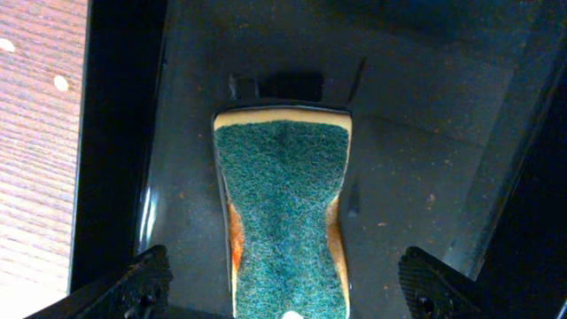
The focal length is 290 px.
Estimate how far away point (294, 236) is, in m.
0.113
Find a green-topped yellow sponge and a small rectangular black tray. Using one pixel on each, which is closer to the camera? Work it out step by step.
Green-topped yellow sponge: at (283, 213), depth ≈ 11.1 cm
Small rectangular black tray: at (425, 159), depth ≈ 13.9 cm
Comparison: 11.1 < 13.9
Closer: green-topped yellow sponge
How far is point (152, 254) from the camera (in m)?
0.086
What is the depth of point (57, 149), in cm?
14.1
